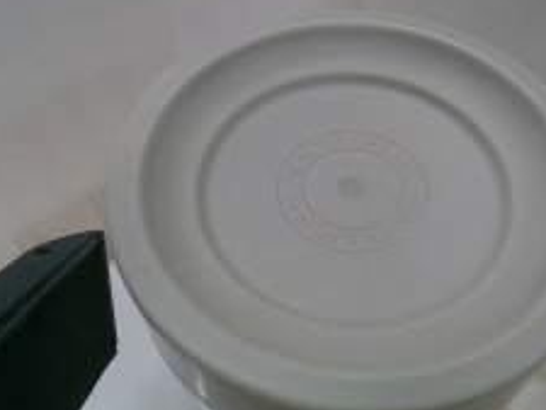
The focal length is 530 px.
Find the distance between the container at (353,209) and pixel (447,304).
That's roughly 2.1 centimetres.
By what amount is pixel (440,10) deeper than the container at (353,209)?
About 7.9 centimetres further away.
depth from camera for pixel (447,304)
About 7.2 centimetres.
